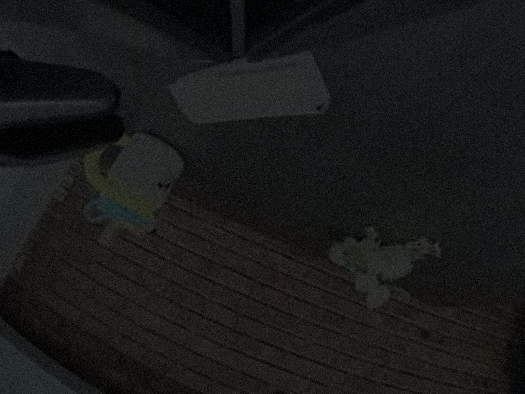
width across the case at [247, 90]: 53 millimetres
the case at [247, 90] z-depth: 241 millimetres
